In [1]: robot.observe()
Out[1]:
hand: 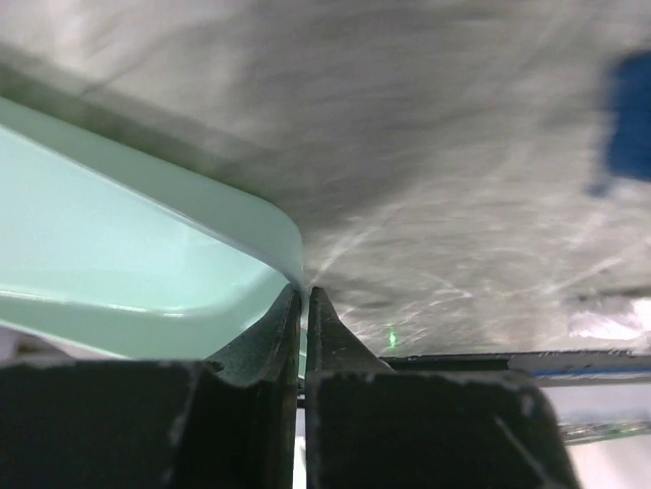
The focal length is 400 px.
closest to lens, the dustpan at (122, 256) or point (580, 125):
point (580, 125)
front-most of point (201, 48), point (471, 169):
point (201, 48)
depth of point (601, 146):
0.13m
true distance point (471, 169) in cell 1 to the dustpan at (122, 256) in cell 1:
0.14m
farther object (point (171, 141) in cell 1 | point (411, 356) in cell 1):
point (411, 356) in cell 1
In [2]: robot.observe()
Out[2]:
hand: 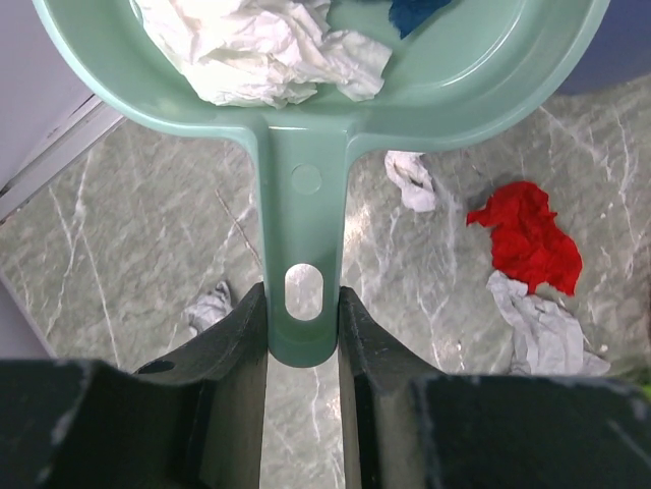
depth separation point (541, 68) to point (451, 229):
0.27m
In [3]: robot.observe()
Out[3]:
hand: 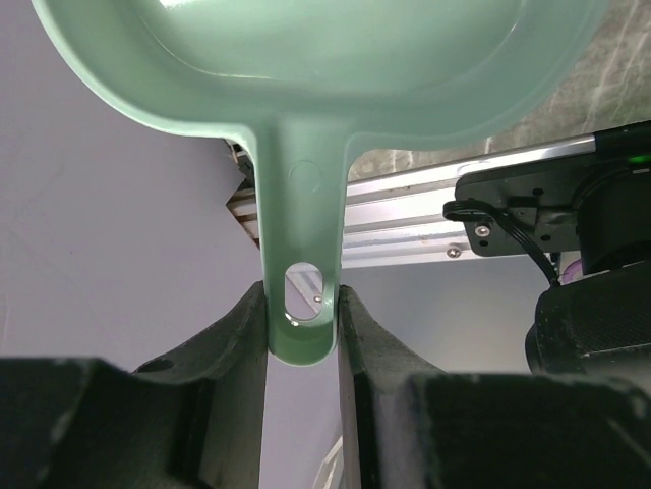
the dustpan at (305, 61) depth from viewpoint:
0.12m
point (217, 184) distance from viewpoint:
0.35m
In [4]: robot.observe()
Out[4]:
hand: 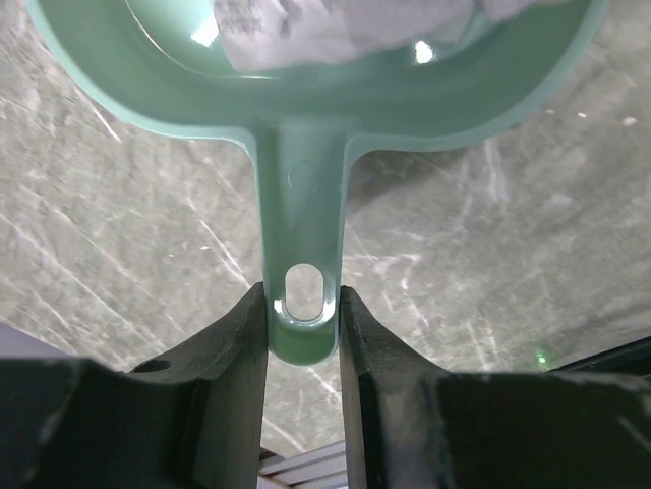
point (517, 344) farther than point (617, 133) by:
0.08m
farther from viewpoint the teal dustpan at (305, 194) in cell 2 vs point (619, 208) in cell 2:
point (619, 208) in cell 2
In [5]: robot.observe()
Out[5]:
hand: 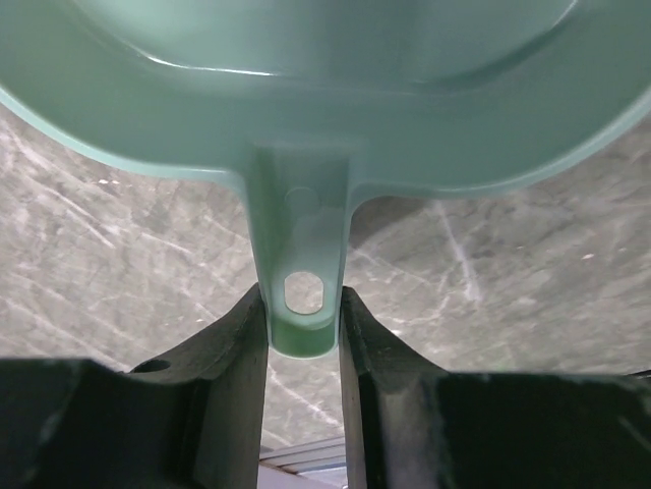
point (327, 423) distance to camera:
0.33m
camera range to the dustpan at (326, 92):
0.11m
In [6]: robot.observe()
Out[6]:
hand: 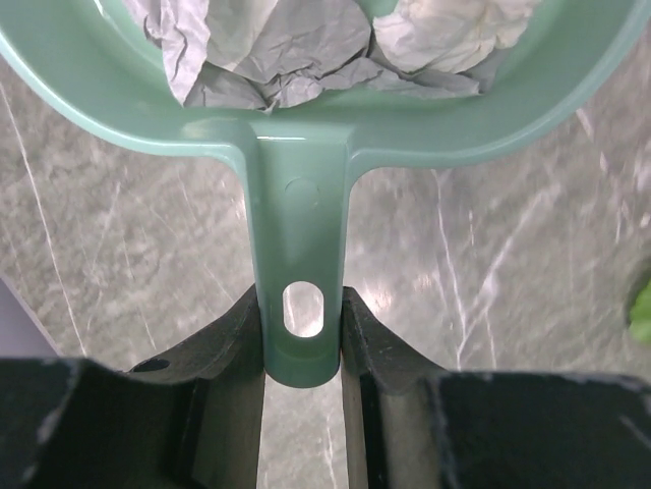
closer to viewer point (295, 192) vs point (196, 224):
point (295, 192)
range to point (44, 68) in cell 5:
0.09m
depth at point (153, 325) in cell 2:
0.44m
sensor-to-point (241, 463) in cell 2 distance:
0.08m
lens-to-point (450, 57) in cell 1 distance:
0.10m
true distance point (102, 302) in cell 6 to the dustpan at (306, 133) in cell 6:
0.36m
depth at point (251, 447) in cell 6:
0.10m
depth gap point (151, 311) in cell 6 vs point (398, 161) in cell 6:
0.28m
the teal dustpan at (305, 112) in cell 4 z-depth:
0.12m
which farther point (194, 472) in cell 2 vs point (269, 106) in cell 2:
point (269, 106) in cell 2
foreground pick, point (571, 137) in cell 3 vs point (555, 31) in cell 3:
point (555, 31) in cell 3
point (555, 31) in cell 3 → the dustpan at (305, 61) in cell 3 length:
0.07m
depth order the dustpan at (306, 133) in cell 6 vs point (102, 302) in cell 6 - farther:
point (102, 302) in cell 6
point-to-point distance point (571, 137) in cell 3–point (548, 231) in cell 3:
0.07m
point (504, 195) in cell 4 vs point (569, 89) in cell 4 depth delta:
0.03m
